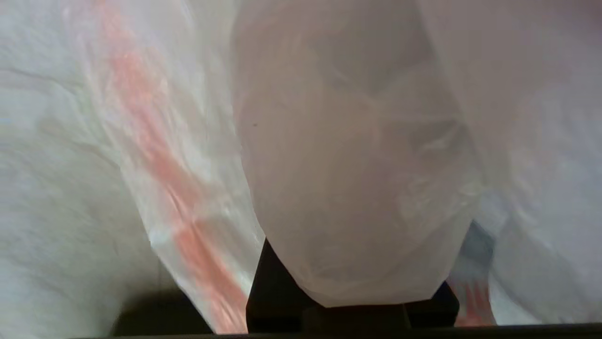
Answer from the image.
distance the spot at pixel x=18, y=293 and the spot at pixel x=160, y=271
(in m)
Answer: 0.273
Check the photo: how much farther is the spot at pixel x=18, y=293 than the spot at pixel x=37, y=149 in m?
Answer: 0.180
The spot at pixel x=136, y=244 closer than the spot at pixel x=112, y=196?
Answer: no
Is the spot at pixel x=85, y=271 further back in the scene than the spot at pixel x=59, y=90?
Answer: yes
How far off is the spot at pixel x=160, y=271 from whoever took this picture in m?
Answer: 0.521
